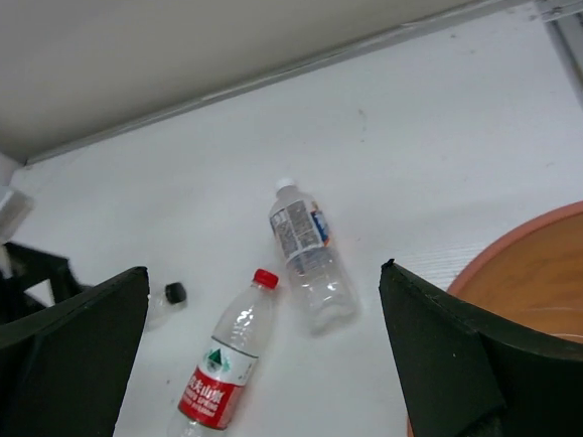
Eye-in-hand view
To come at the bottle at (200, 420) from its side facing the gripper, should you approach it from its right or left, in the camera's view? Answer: Right.
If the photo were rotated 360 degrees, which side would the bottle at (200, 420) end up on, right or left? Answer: Left.
